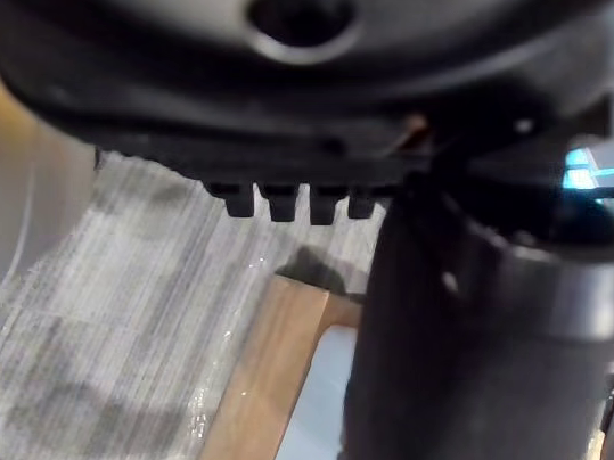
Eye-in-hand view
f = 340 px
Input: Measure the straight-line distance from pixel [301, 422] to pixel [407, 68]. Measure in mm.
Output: My estimate is 622 mm.
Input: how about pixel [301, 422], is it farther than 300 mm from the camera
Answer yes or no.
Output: Yes.
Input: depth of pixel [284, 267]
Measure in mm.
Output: Roughly 830 mm from the viewpoint.
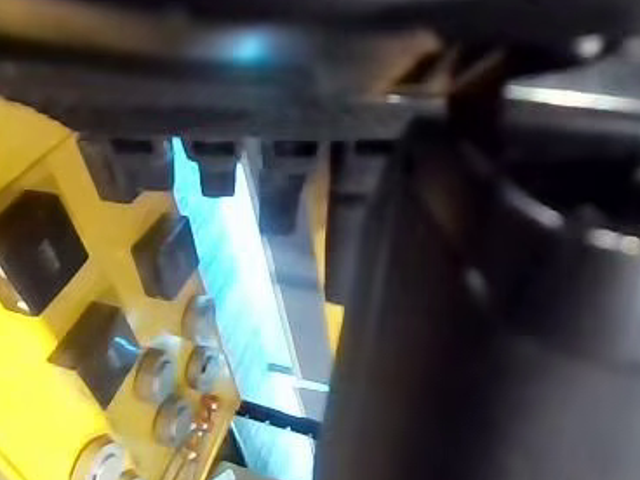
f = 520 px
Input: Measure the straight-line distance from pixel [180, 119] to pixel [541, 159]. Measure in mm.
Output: My estimate is 50 mm.
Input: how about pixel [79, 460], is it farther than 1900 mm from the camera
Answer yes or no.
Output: No.
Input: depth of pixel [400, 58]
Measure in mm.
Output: Roughly 55 mm from the viewpoint.
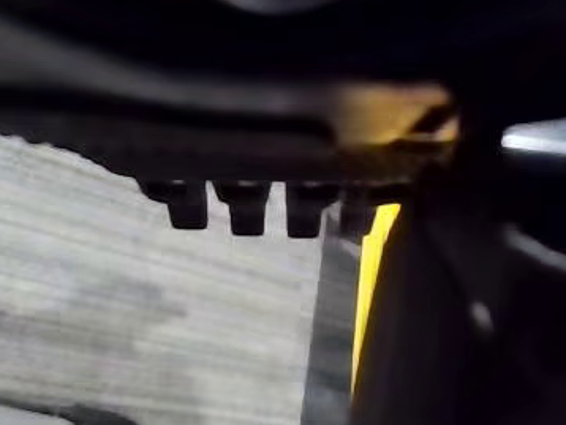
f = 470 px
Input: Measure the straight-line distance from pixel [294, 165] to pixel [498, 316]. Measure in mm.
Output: My estimate is 36 mm.
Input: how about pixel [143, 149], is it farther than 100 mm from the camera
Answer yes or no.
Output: No.
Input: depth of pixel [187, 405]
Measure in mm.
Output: Roughly 625 mm from the viewpoint.
